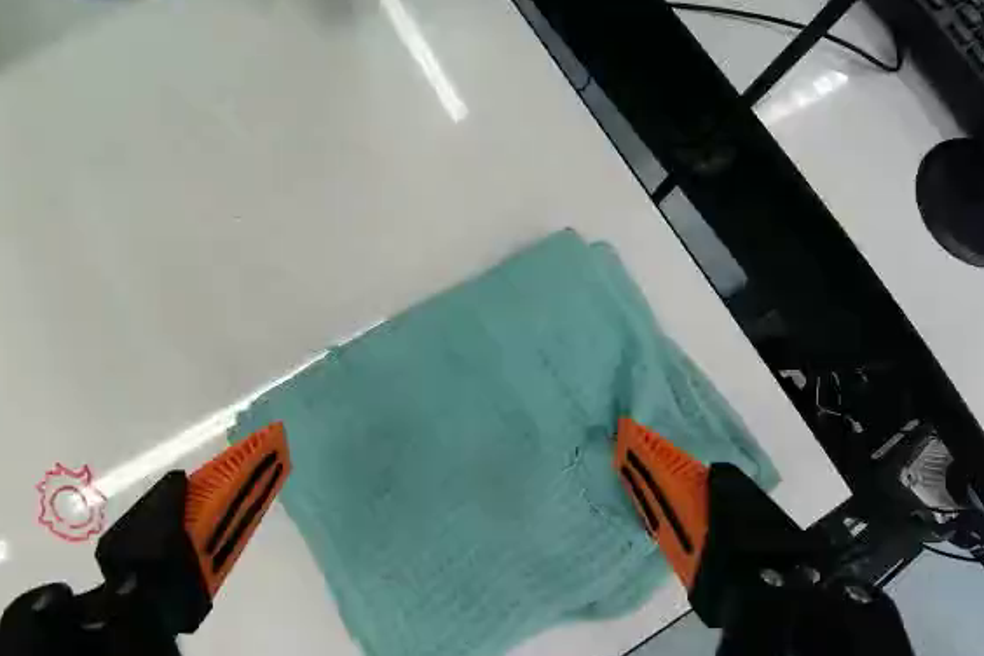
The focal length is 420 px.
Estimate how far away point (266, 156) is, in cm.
27.3
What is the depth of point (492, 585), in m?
0.226
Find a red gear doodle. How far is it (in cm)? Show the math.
Location: (72, 503)
Edge pixels: (71, 468), (71, 541)
Span in pixels = 541 - 468 = 73 px
True span: about 4.3 cm
Distance from the camera = focal length * true span / span in pixels = 420 * 4.3 / 73 = 24.7 cm
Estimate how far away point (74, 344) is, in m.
0.257
